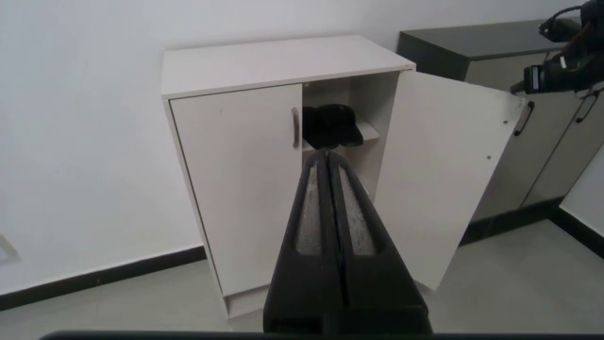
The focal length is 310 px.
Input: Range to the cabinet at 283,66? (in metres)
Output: 0.730 metres.
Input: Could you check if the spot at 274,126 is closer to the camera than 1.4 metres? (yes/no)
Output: Yes.
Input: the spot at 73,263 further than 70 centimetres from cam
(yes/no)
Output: Yes.
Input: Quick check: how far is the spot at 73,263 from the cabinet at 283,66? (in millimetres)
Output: 1103 millimetres.
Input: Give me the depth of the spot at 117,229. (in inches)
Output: 44.7 inches.
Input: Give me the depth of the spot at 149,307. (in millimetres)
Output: 1192 millimetres.
